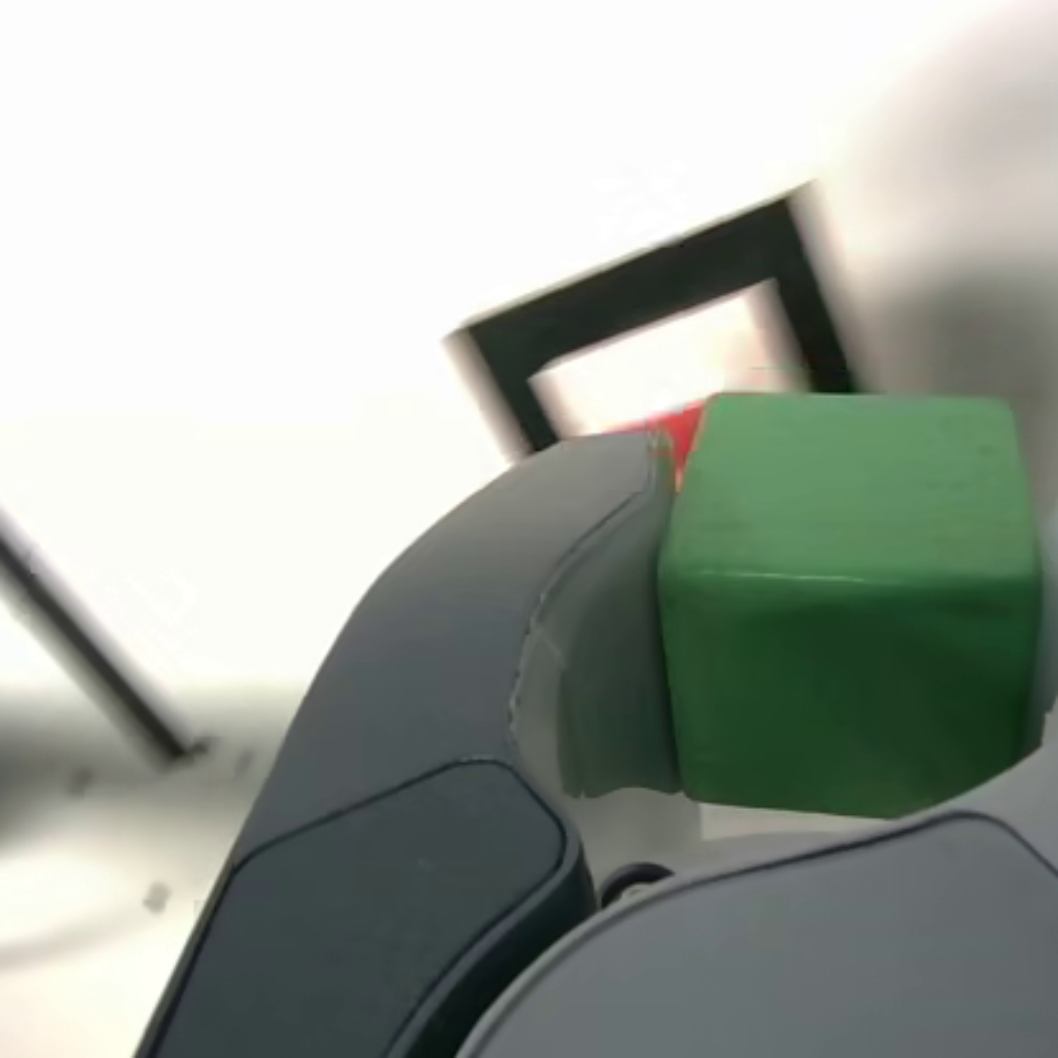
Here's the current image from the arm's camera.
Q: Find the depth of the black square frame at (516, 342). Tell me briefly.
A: The depth is 25.9 cm.
